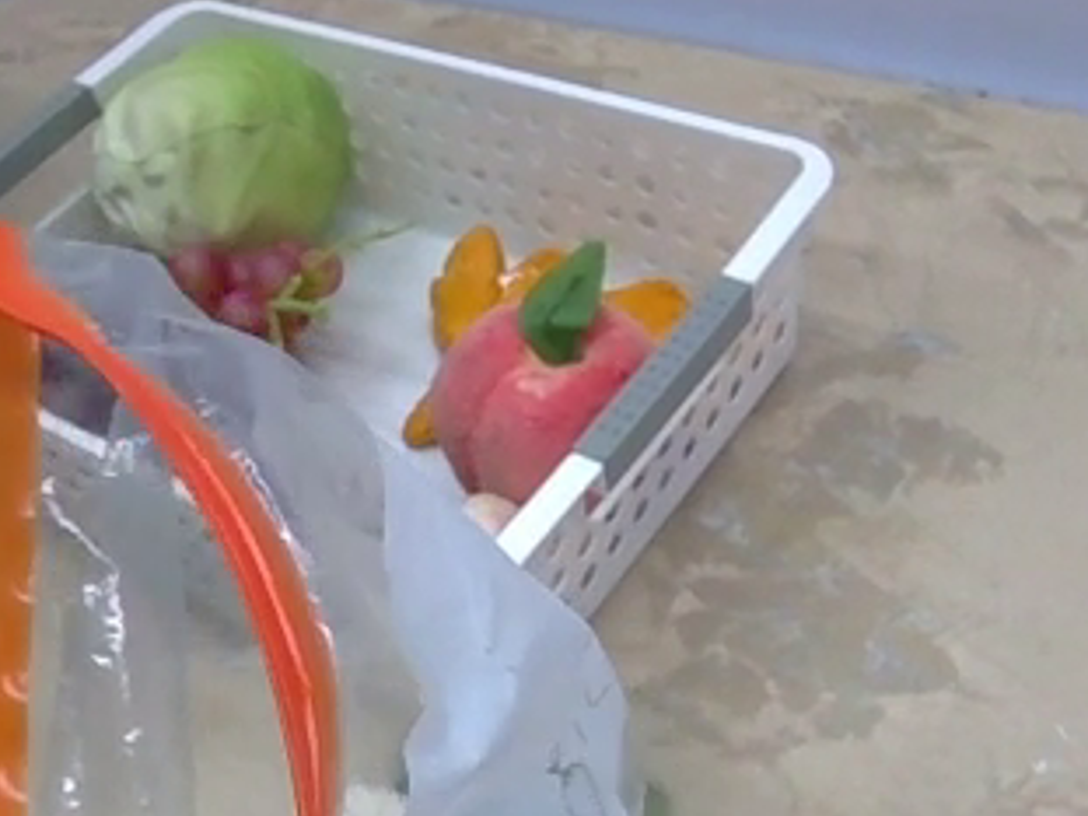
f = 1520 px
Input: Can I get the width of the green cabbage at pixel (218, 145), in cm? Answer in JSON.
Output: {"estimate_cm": 9.3}
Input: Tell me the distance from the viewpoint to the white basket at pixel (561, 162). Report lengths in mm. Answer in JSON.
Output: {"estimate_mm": 538}
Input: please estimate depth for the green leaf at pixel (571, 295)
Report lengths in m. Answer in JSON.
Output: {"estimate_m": 0.459}
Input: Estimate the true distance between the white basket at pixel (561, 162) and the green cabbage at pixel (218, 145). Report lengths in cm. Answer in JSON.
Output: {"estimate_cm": 12.2}
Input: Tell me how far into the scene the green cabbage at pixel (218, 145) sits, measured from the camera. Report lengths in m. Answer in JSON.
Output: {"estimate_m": 0.537}
